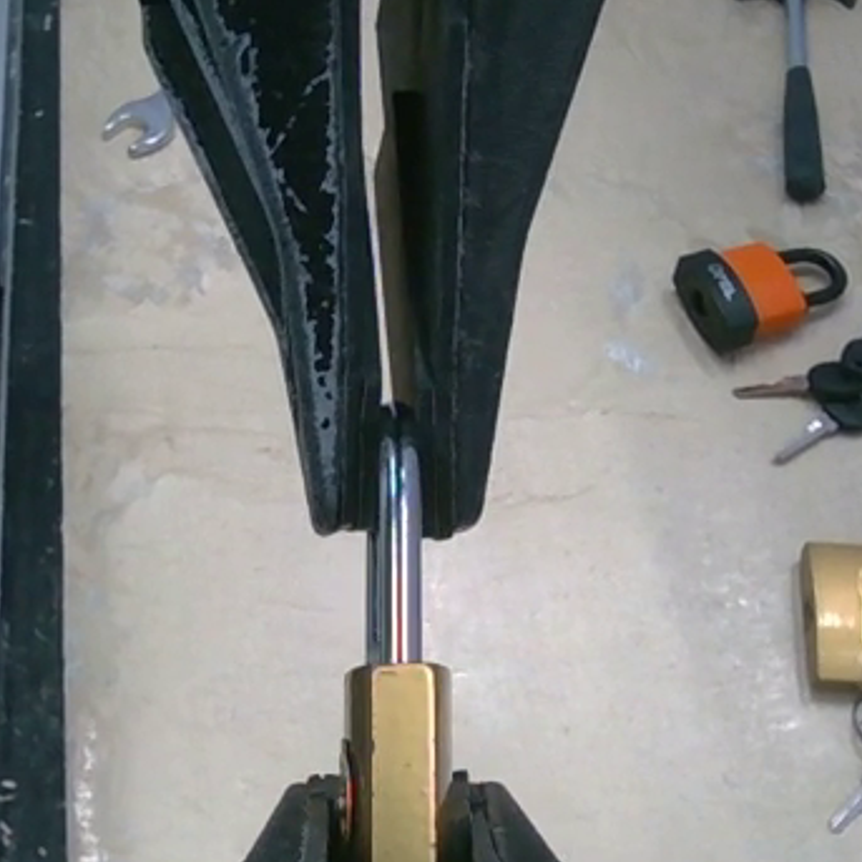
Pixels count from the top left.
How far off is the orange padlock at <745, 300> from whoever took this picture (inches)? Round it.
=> Maybe 18 inches.
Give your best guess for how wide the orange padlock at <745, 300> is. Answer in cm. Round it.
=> I'd say 4 centimetres.
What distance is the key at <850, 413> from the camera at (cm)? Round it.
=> Roughly 45 centimetres from the viewpoint.
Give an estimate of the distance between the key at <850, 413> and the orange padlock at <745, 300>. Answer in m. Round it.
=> It's about 0.06 metres.
